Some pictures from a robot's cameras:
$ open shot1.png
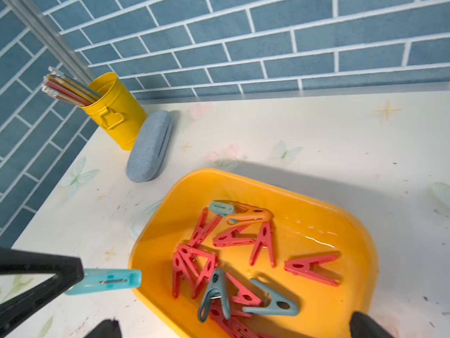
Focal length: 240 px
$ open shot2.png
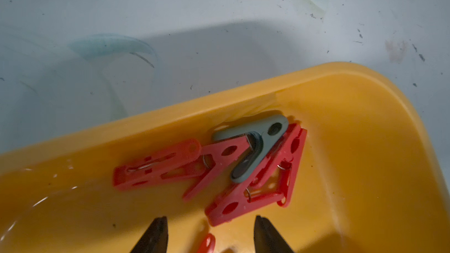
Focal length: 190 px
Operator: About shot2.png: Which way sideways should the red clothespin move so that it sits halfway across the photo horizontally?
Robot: right
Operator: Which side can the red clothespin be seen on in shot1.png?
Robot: right
